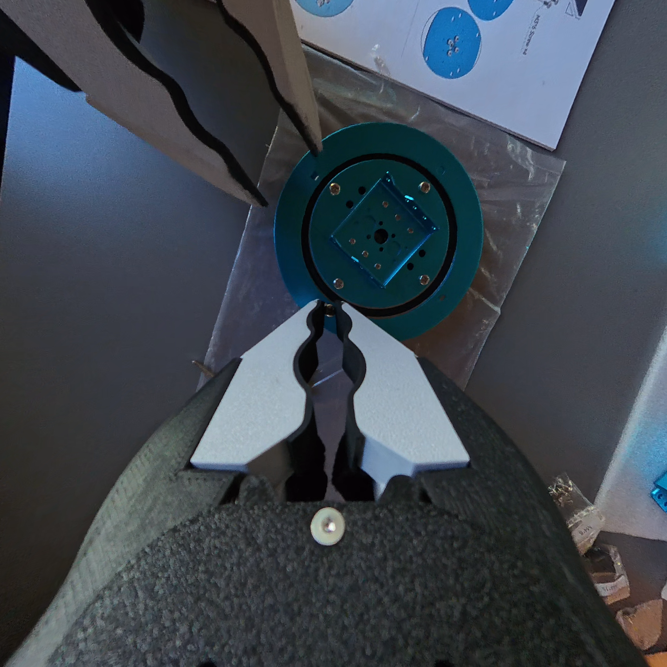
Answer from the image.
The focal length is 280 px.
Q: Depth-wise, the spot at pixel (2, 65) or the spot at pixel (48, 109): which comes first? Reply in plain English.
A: In the depth comparison of the spot at pixel (2, 65) and the spot at pixel (48, 109), the closer one is the spot at pixel (48, 109).
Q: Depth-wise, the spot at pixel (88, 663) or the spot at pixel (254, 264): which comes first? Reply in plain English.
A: In the depth comparison of the spot at pixel (88, 663) and the spot at pixel (254, 264), the closer one is the spot at pixel (88, 663).
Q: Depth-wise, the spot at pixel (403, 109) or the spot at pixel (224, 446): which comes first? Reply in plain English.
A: In the depth comparison of the spot at pixel (403, 109) and the spot at pixel (224, 446), the closer one is the spot at pixel (224, 446).
